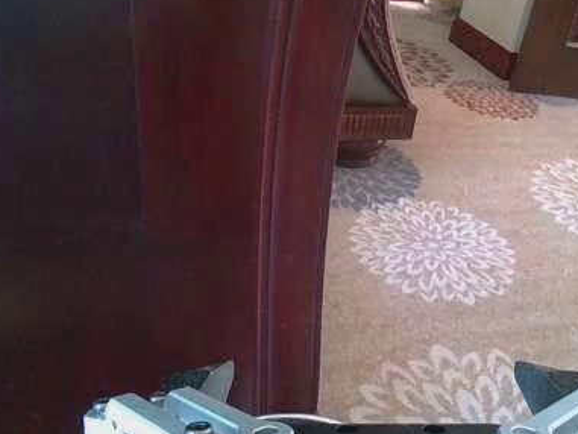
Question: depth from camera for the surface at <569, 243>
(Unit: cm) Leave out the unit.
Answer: 117.3

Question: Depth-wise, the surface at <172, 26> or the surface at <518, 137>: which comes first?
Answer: surface at <172, 26>

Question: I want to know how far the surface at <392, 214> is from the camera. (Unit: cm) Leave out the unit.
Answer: 120.7

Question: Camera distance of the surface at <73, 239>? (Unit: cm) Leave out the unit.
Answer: 53.1

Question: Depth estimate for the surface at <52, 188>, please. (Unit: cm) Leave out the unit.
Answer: 50.7

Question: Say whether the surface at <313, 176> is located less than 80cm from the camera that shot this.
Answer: Yes.

